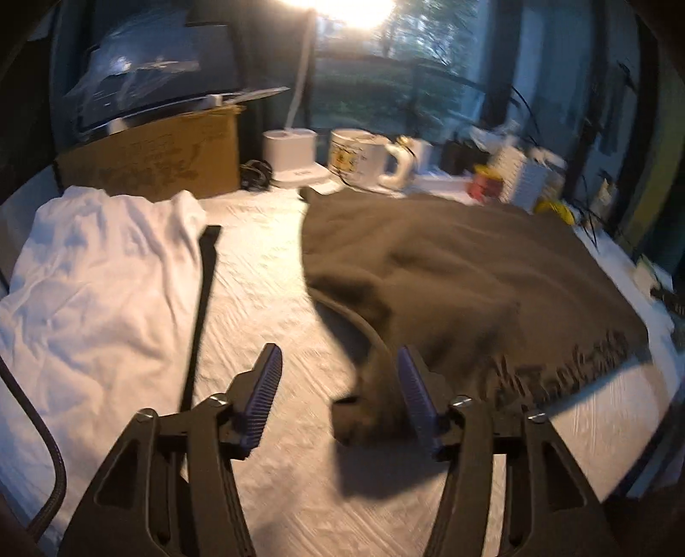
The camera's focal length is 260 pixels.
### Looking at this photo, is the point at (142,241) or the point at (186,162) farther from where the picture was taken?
point at (186,162)

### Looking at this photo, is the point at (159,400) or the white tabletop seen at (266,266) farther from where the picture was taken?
white tabletop seen at (266,266)

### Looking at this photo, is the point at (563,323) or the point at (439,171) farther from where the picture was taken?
point at (439,171)

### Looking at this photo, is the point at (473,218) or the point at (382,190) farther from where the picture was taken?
point at (382,190)

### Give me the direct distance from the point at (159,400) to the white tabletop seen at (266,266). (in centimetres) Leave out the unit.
15.1

